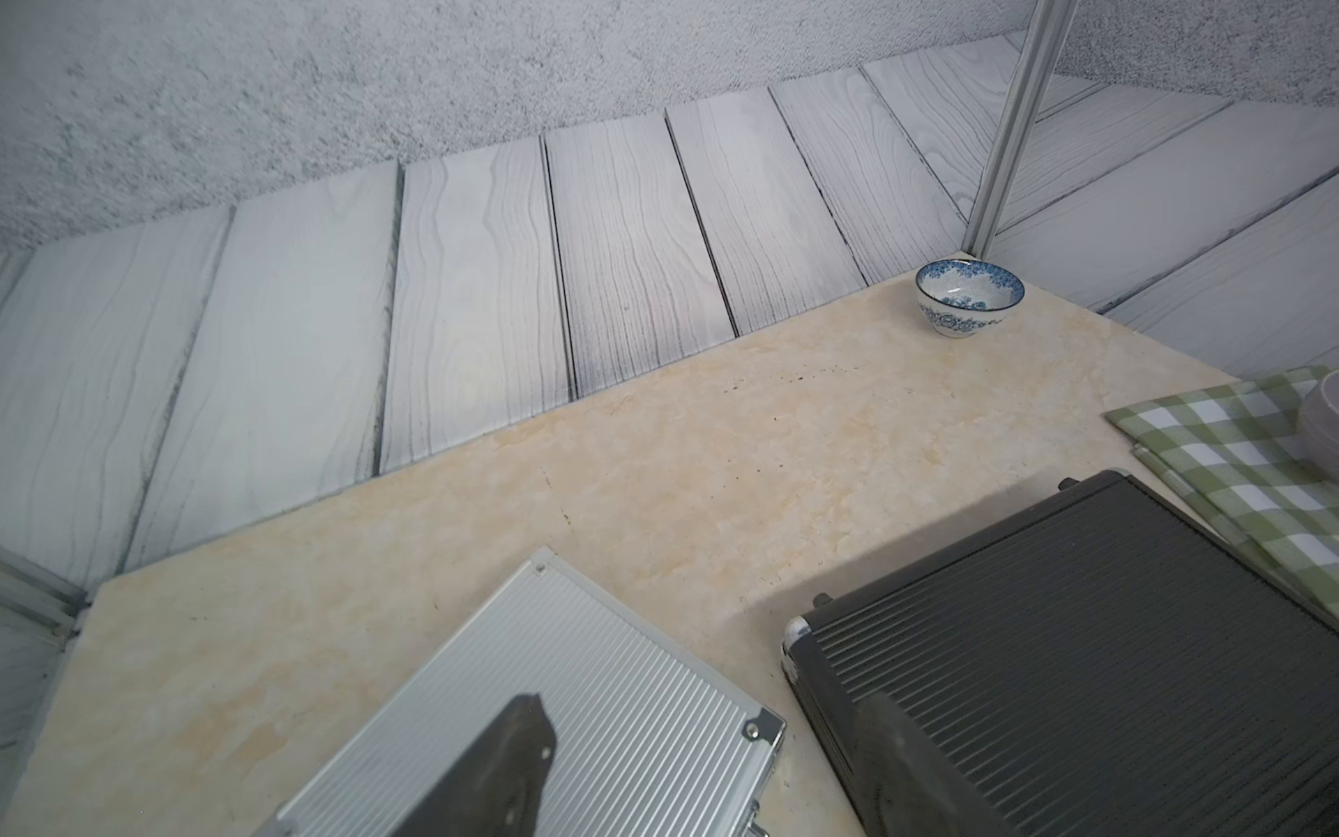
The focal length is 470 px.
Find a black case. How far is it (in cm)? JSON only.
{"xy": [1085, 678], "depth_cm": 26.0}
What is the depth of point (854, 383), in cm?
52.7
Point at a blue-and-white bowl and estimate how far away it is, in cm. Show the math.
Pixel: (969, 294)
Edges: (918, 298), (1022, 298)
Apparent size = 1022 - 918 = 104 px
Actual size ≈ 11.8 cm
Depth = focal length · actual size / apparent size = 470 · 11.8 / 104 = 53.3 cm
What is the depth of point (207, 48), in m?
0.31
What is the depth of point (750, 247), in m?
0.57
